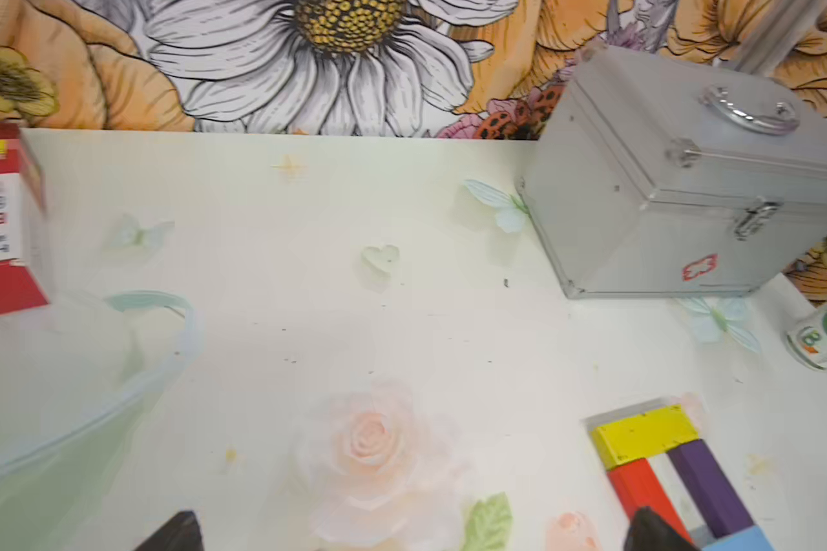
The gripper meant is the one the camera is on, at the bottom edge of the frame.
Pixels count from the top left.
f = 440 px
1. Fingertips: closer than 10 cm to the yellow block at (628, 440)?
no
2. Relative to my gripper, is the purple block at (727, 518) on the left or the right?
right
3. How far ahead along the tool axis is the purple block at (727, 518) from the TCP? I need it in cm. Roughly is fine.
15 cm
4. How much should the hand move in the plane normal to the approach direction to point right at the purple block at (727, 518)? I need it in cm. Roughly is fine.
22 cm right / 19 cm down
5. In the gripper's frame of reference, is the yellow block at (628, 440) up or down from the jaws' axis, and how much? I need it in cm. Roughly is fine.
16 cm down
